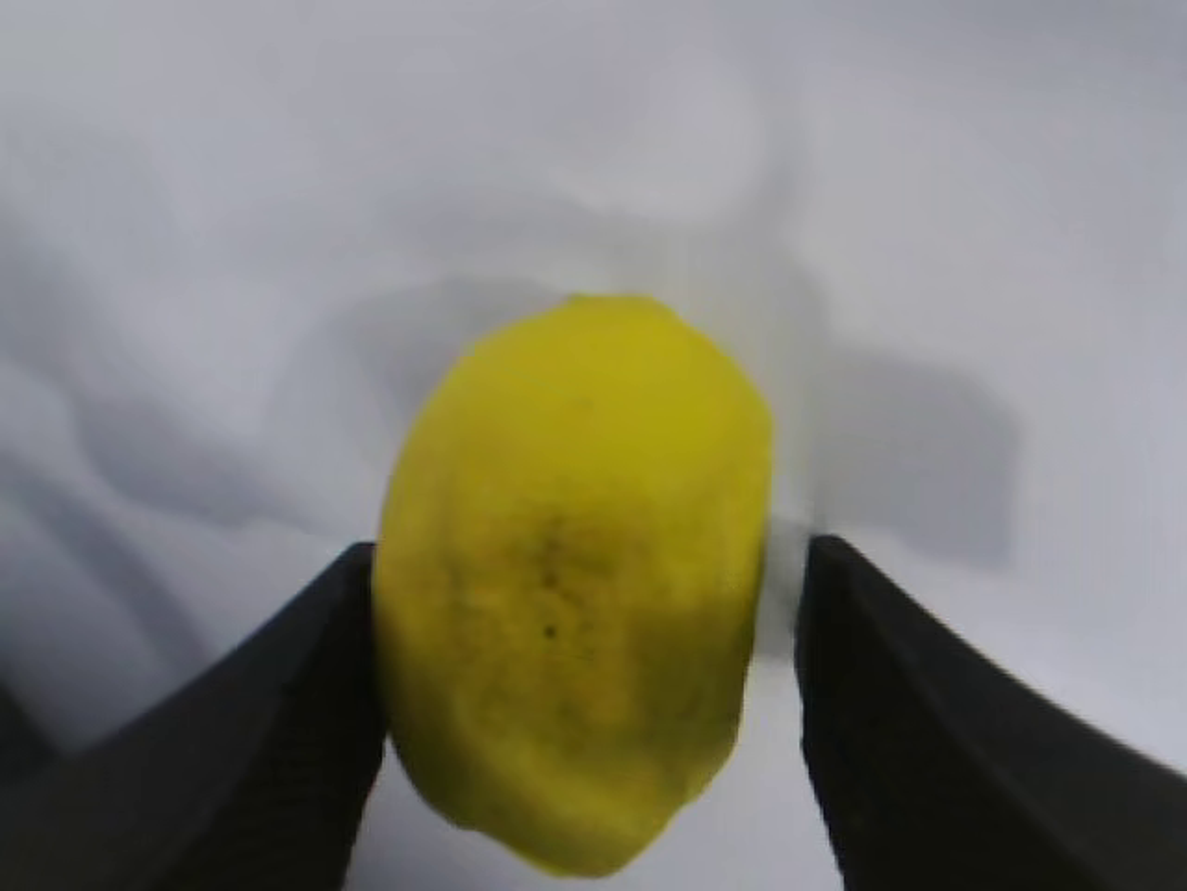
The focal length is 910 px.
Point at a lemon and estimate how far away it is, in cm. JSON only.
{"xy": [577, 574], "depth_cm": 8.7}
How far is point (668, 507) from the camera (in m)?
0.09
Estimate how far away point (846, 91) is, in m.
0.10
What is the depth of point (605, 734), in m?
0.09
